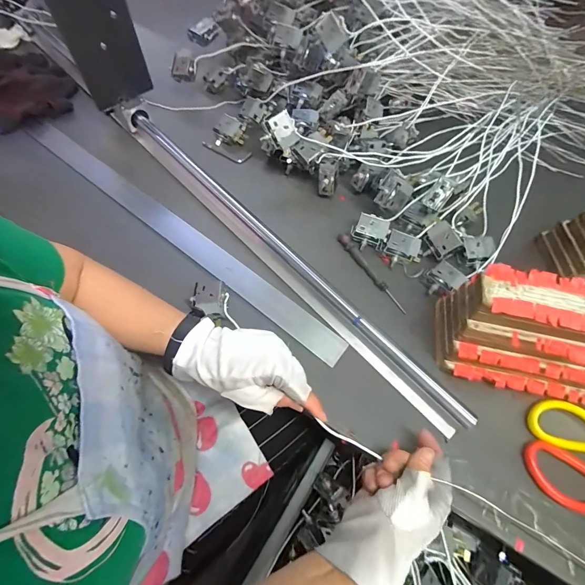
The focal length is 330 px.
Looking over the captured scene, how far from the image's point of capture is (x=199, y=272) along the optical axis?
445mm

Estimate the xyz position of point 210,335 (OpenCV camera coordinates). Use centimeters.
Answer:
(-8.3, 4.4, 33.5)

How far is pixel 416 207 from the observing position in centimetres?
48.8

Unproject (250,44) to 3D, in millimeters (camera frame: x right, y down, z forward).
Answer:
(-75, -440, 583)

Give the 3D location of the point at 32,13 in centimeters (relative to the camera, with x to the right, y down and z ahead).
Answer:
(-50.8, -54.5, 64.3)

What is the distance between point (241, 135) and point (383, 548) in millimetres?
589

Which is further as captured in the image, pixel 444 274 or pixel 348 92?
pixel 348 92

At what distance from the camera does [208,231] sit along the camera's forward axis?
1.560ft

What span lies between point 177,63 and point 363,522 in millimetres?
702

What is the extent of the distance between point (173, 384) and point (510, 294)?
1.414 feet

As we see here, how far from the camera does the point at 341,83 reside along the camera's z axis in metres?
0.540

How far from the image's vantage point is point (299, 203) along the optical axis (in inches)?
21.35

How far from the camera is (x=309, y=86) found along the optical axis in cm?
54.2

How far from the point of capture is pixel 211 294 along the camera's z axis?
401 millimetres

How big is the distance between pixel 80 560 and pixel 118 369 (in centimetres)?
12.7

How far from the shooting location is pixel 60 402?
0.697ft

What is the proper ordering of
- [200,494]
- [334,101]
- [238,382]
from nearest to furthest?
[238,382], [200,494], [334,101]

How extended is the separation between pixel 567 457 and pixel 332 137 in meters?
0.490

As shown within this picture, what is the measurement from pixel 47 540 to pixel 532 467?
42.3cm

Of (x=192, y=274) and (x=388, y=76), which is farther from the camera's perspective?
(x=388, y=76)

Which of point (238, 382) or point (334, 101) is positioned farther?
point (334, 101)

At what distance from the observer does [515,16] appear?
54.8cm

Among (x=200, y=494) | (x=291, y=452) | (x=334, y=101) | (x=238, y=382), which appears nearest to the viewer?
(x=238, y=382)
